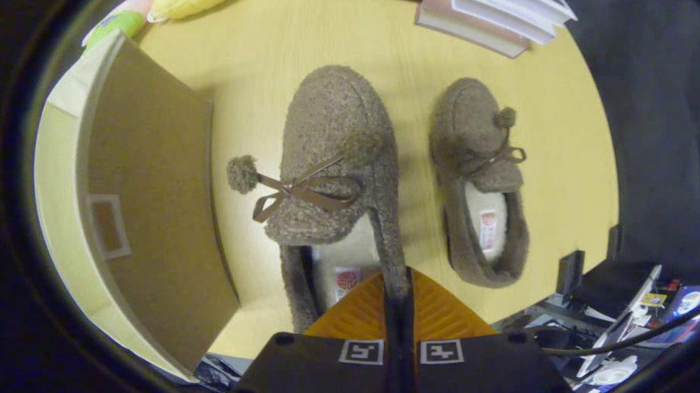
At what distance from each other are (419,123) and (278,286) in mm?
257

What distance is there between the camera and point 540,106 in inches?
10.25

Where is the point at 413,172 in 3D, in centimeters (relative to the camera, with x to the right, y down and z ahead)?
(6.7, -2.9, 25.7)

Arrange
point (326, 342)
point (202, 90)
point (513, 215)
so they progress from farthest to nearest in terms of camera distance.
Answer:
1. point (202, 90)
2. point (513, 215)
3. point (326, 342)

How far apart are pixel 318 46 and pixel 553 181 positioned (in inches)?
14.74

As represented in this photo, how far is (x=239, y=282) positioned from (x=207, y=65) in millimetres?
301

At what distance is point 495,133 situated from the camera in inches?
7.31

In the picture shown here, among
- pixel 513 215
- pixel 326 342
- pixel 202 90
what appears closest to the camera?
pixel 326 342

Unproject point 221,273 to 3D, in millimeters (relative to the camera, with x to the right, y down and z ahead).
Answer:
(-142, 96, 235)

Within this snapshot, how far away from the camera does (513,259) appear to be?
0.185 m

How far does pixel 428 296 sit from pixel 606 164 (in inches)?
17.74

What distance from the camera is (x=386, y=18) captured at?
25.4 centimetres

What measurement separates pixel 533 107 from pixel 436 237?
0.820 ft

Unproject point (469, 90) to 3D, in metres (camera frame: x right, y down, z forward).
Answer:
(0.110, -0.117, 0.199)

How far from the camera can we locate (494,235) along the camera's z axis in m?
0.204

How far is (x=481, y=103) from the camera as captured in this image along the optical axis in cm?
19.4

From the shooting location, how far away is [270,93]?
9.84 inches

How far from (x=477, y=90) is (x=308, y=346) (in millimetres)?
255

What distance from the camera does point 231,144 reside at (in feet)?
0.814

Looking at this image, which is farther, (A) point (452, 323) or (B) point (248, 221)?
(B) point (248, 221)

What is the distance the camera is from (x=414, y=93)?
257mm

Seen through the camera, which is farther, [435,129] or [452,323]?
[435,129]

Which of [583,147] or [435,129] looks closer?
[435,129]
